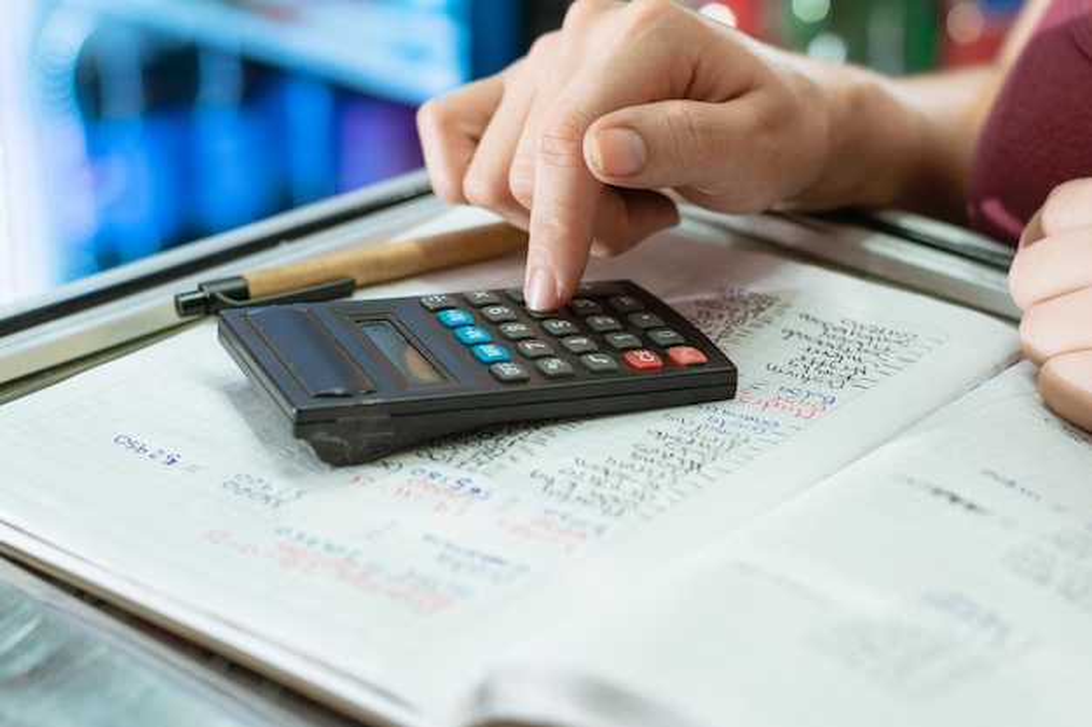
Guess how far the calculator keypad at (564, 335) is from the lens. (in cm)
47
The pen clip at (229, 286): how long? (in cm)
4
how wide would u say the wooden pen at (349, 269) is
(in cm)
1
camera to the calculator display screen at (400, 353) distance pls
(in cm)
45
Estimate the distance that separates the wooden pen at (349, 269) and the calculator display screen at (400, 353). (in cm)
7
